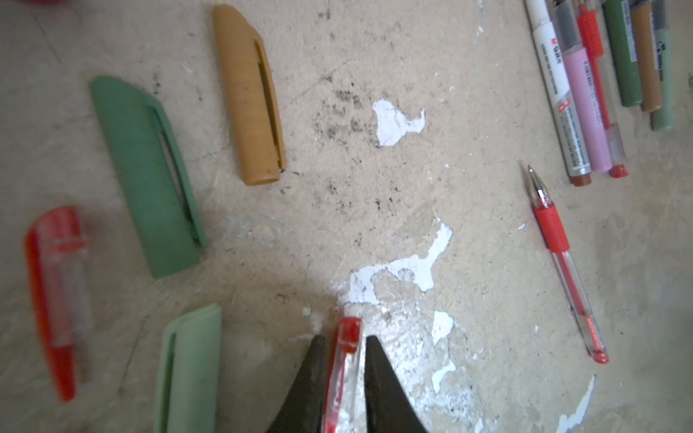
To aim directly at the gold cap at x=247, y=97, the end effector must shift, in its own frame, up.
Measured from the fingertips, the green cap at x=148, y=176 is 0.088m away.
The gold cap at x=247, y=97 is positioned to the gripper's left.
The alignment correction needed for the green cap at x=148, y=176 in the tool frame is 0.059m left and 0.065m up.
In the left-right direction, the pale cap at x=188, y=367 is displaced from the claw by 0.048m left.
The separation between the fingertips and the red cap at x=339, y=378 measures 0.013m.
